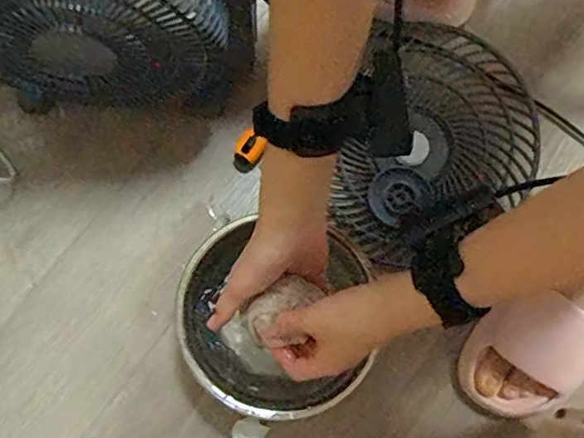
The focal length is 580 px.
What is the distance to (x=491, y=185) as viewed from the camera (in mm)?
643

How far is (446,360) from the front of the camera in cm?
61.9

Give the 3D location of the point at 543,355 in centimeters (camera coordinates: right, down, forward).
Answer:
(26.2, 14.2, 60.6)

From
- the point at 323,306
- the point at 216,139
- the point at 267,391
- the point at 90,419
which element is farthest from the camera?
the point at 216,139

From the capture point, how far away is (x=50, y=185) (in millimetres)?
652

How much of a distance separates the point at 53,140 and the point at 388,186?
381mm

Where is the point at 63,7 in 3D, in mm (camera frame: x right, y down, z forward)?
(-178, -164, 460)

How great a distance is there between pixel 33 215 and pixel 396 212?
1.325 ft

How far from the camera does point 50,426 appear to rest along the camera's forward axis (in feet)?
1.927

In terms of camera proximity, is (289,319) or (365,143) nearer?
(289,319)

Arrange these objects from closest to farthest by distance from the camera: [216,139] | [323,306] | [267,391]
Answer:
[323,306] < [267,391] < [216,139]

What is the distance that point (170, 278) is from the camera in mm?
629

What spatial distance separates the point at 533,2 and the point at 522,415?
47.9 cm

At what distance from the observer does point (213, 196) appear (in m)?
0.651

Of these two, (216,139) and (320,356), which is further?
(216,139)

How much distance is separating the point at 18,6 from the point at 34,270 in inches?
11.28

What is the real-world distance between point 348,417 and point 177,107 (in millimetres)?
376

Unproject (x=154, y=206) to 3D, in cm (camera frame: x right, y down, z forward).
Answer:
(-15.2, -1.3, 64.5)

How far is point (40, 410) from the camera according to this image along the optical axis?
1.943 feet

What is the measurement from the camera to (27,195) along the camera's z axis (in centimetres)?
64.8

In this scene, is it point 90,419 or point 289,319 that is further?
point 90,419

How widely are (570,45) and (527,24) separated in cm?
5.4

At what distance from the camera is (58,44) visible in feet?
1.666
